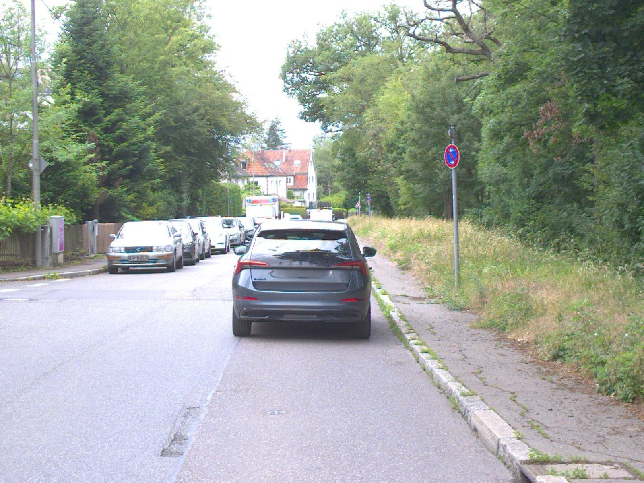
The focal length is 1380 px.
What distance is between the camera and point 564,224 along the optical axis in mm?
44258

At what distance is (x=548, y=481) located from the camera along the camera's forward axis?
25.4 ft

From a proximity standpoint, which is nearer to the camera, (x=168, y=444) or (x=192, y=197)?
(x=168, y=444)

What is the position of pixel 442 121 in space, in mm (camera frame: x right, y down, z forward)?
(5524, -5477, 63311)

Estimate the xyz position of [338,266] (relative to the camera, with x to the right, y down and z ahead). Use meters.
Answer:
(0.19, 0.29, 15.96)

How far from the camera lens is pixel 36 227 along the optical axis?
1363 inches

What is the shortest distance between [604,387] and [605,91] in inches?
349

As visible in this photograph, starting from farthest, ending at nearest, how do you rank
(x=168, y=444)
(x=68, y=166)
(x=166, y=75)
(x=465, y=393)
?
1. (x=166, y=75)
2. (x=68, y=166)
3. (x=465, y=393)
4. (x=168, y=444)

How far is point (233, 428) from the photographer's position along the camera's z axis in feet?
32.9

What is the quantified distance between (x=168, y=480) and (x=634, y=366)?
4332 mm

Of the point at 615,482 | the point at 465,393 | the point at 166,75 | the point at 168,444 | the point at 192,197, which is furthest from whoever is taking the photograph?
the point at 192,197

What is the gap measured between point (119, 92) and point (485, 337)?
36.7m

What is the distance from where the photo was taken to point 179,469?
8308 mm

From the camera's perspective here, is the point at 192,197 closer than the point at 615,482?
No

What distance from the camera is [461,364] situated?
13829 mm

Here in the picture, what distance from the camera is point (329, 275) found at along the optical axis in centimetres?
1607

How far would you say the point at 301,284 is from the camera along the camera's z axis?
16.0 m

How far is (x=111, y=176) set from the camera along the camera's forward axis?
163 feet

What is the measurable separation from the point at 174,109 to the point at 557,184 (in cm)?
2600

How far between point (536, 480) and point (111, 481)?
8.03 feet

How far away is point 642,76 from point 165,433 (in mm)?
11229

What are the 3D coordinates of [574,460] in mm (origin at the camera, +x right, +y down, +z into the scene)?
(1502, 1298, 8253)
